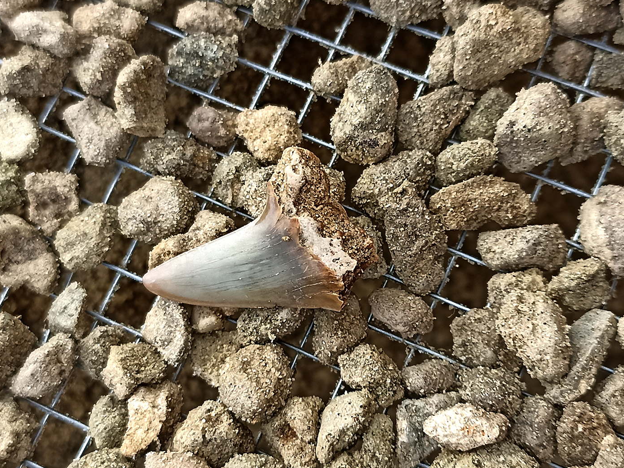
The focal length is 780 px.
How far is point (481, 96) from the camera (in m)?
0.112
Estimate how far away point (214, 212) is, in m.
0.114
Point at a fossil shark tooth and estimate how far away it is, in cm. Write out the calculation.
Position in the image: (275, 250)
Opposite edges: (154, 293), (348, 220)
Apparent size = √((348 − 154)² + (293 − 220)²) = 207 px
True size ≈ 2.8 cm
Depth = focal length × true size / apparent size = 780 × 2.8 / 207 = 10.6 cm
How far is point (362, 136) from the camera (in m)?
0.109
